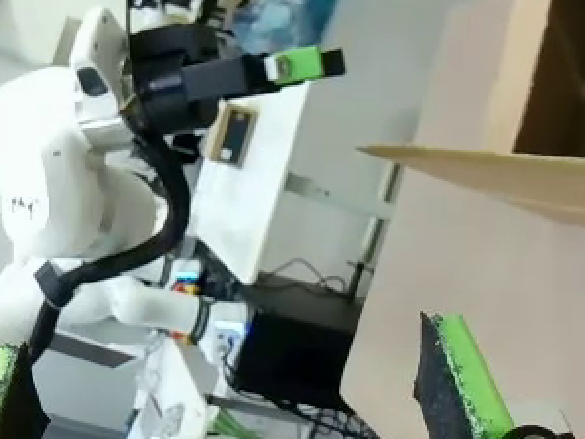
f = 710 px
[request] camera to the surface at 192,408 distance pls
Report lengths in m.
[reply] 2.002 m.
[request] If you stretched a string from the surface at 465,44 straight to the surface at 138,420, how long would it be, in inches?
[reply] 81.8 in.
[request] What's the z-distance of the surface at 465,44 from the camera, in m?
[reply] 0.946 m.
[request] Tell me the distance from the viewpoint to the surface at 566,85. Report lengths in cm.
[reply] 67.4 cm.
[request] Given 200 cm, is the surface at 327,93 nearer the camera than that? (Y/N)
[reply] N.
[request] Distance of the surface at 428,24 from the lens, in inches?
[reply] 119.1 in.
